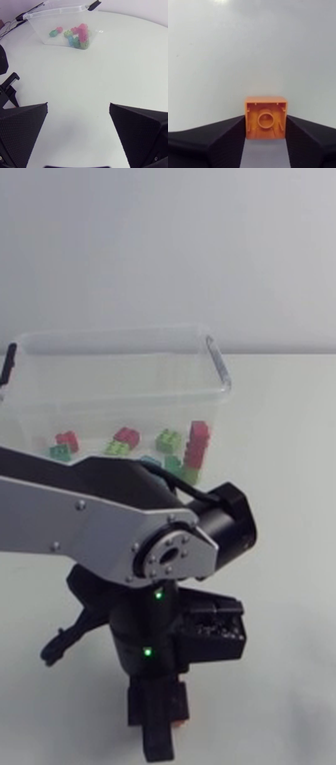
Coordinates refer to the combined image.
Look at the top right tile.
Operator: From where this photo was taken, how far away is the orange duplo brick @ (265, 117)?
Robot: 100 mm
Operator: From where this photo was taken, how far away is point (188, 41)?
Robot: 114 mm
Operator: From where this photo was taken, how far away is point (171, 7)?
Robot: 108 mm
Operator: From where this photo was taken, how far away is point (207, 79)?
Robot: 118 mm
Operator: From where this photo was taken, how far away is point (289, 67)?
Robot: 120 mm
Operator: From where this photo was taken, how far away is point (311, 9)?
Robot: 115 mm
